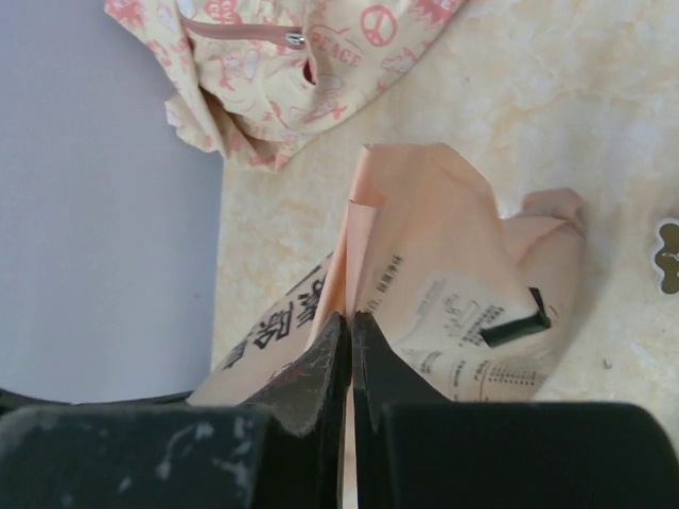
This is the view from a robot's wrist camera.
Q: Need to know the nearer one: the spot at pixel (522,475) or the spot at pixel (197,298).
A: That's the spot at pixel (522,475).
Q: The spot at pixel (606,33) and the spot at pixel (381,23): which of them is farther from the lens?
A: The spot at pixel (381,23) is more distant.
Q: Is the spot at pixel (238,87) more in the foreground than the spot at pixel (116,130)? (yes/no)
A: yes
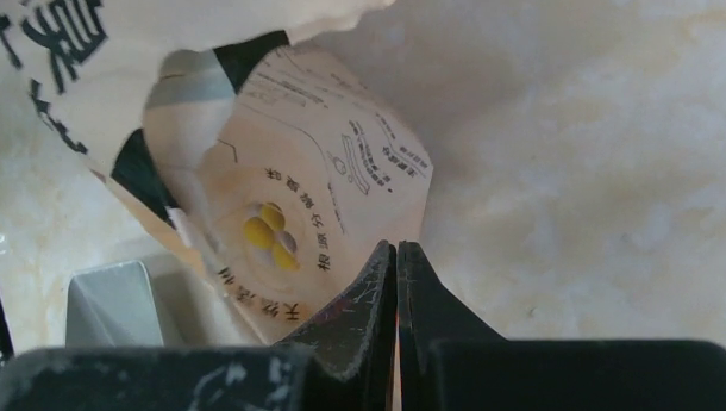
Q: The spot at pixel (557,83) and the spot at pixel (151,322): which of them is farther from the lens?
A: The spot at pixel (151,322) is more distant.
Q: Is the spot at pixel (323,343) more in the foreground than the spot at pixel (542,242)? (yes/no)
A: yes
